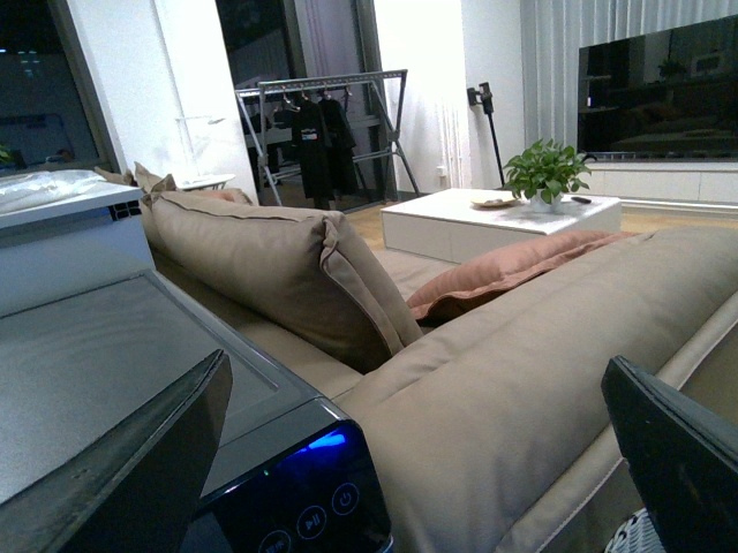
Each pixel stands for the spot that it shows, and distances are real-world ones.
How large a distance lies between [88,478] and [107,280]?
2.106 feet

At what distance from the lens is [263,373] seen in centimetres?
33.3

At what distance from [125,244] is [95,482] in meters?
0.658

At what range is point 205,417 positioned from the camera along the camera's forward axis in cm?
8.8

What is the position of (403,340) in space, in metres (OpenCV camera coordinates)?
(0.053, 0.088, 0.708)

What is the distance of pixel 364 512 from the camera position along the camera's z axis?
0.905 ft

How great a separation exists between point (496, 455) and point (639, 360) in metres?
0.264

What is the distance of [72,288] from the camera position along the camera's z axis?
0.600 m

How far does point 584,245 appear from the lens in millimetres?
1034

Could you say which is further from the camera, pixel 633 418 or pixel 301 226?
pixel 301 226

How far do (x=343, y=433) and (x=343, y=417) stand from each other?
0.010m

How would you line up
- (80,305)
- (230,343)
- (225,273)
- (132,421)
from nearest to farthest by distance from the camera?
1. (132,421)
2. (230,343)
3. (80,305)
4. (225,273)

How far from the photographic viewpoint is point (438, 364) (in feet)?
1.797

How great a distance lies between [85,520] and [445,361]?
1.698ft

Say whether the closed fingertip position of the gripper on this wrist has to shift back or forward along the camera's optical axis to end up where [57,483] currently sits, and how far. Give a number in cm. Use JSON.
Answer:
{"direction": "back", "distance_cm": 3.8}

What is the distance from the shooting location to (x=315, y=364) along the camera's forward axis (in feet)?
2.117

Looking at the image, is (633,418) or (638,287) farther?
(638,287)

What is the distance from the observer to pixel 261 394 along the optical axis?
30.8 cm

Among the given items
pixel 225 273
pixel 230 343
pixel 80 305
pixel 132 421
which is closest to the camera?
pixel 132 421

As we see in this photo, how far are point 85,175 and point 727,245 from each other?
1051 millimetres

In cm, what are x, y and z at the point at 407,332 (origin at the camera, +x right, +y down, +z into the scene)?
(6.1, 7.6, 71.8)

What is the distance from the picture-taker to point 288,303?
0.667m

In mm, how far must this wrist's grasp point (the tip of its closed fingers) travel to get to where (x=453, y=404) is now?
369

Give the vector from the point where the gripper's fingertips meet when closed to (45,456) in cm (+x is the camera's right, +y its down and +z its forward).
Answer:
(-20.3, 8.5, 17.1)

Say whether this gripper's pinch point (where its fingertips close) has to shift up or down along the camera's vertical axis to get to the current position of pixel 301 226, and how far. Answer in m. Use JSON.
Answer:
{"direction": "up", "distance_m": 0.095}

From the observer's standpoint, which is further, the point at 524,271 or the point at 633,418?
the point at 524,271

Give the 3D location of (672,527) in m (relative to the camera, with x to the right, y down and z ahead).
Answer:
(0.053, 0.042, 0.079)
